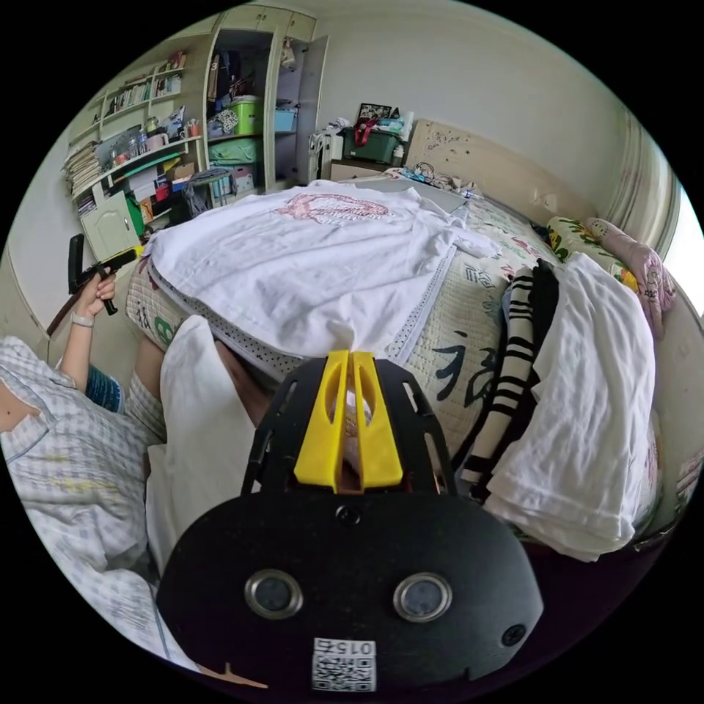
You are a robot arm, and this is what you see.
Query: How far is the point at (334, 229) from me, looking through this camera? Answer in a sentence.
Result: Looking through the camera, the point at (334, 229) is about 35.3 cm away.
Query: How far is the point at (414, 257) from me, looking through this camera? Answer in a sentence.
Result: Looking through the camera, the point at (414, 257) is about 34.0 cm away.
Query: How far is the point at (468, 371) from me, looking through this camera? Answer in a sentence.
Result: Looking through the camera, the point at (468, 371) is about 21.7 cm away.
